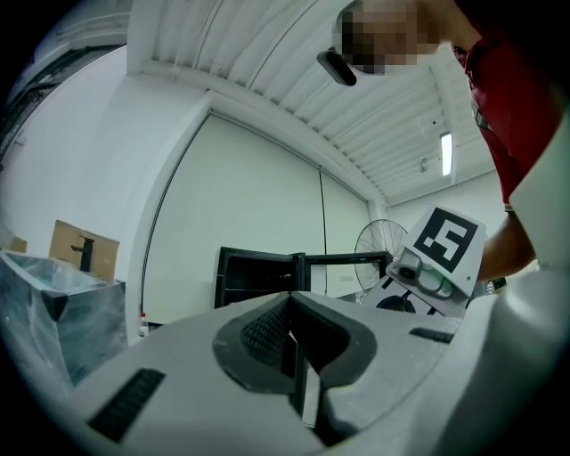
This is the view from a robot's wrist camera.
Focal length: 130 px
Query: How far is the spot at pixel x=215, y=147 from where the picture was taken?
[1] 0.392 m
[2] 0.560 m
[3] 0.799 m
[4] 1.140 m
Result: 4
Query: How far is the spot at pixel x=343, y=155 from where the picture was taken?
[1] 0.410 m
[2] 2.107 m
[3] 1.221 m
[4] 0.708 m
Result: 2
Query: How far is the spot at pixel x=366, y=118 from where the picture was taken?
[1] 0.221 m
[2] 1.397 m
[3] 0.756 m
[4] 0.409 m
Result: 2
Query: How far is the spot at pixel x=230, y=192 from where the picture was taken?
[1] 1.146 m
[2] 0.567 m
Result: 1
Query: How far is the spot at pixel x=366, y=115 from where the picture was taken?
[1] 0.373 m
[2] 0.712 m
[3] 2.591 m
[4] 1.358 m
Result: 4
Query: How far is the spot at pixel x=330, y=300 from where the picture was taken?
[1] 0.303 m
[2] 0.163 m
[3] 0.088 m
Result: 3
